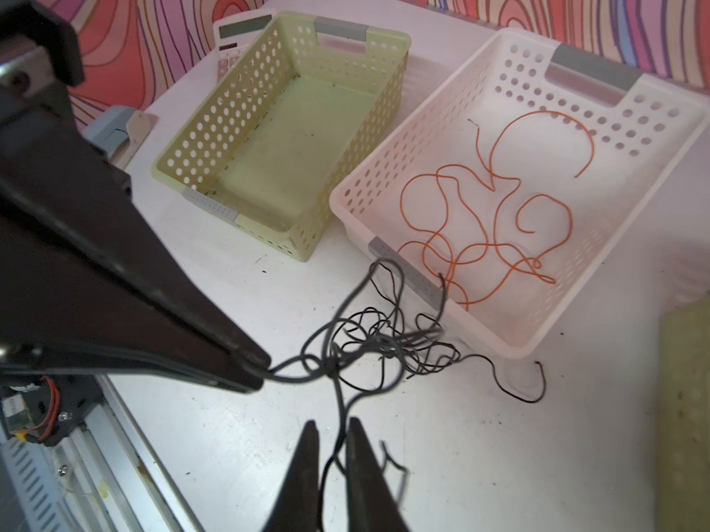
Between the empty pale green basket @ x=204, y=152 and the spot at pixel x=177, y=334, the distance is 38.9 cm.
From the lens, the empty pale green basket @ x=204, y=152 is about 38.7 cm away.
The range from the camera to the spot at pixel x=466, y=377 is 30.1 cm.
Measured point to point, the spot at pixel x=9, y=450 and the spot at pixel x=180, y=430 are 21.0 cm apart.
